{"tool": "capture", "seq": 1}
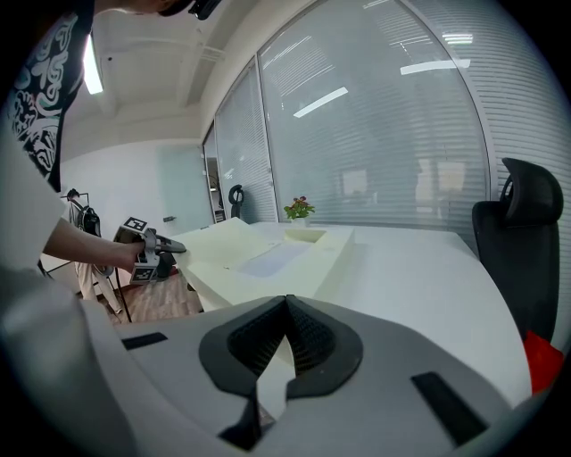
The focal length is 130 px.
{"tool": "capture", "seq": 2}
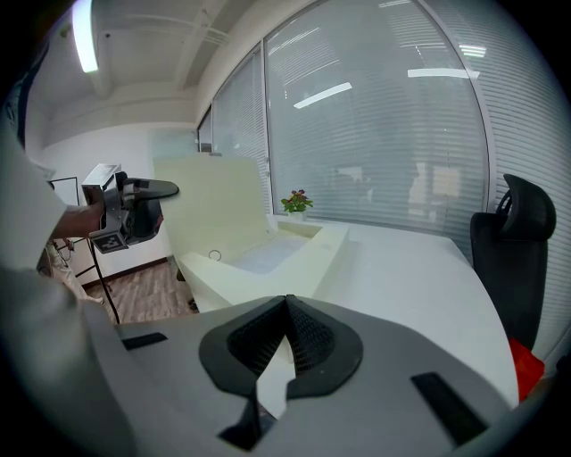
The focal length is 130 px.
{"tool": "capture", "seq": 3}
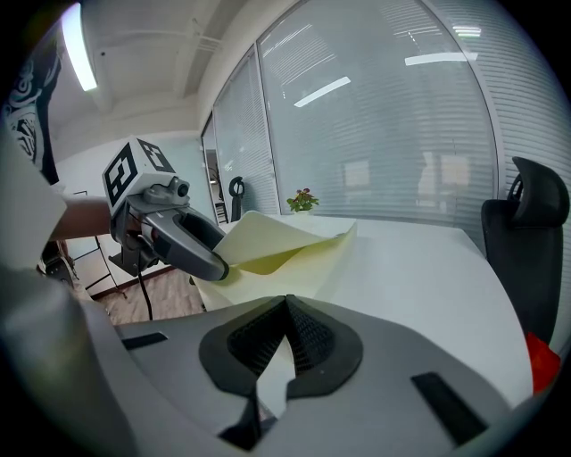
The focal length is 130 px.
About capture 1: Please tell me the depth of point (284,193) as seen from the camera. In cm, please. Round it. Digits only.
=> 87
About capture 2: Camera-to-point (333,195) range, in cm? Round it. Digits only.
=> 62
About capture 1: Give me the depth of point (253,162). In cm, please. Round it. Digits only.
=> 104
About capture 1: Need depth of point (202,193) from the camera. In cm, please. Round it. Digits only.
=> 230
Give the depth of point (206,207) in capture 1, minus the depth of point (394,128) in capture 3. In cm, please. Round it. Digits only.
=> 203
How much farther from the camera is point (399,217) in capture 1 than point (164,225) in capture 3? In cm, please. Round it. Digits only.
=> 33
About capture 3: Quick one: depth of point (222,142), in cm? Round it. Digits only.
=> 138
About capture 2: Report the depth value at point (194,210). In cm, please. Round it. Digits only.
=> 26
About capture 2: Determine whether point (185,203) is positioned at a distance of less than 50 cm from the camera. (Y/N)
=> Y.
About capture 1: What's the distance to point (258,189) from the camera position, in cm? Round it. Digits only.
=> 108
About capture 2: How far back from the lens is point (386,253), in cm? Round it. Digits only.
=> 29
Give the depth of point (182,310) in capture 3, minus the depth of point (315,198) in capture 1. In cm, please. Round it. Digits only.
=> 43
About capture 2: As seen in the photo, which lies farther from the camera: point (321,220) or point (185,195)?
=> point (321,220)
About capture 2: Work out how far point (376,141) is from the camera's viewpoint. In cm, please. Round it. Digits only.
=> 42
